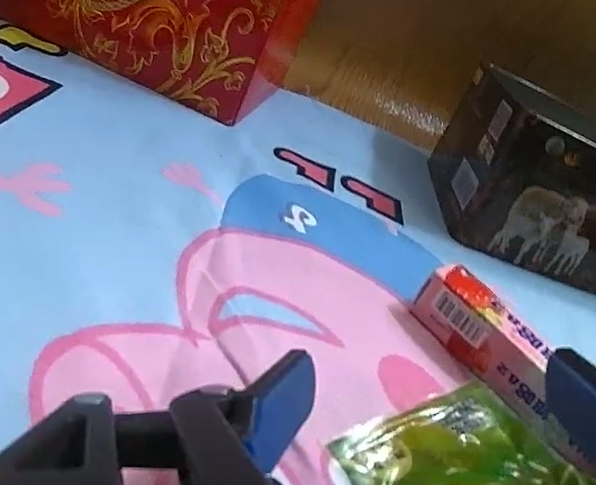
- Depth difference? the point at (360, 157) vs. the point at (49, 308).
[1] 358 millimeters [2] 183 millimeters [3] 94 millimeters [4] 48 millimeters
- 2
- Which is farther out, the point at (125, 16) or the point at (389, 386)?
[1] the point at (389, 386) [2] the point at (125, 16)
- 2
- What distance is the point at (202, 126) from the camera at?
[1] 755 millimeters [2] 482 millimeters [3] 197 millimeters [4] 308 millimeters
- 4
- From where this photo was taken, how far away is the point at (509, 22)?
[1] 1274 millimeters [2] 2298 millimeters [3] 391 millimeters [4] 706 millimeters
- 3
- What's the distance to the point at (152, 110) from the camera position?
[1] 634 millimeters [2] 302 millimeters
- 2
